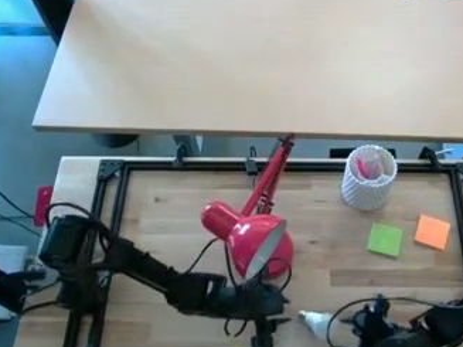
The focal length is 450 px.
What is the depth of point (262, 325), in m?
0.946
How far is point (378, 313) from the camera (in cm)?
94.5
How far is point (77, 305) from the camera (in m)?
0.913
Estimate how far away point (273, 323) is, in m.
0.948
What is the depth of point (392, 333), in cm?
87.6
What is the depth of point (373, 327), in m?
0.868
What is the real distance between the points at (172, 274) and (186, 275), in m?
0.034
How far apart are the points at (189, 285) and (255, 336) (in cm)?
19.8
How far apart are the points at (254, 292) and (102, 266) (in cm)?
27.2
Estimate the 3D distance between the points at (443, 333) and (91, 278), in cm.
68.8
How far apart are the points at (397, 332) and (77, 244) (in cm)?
59.4
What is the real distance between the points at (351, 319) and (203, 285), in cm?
33.1
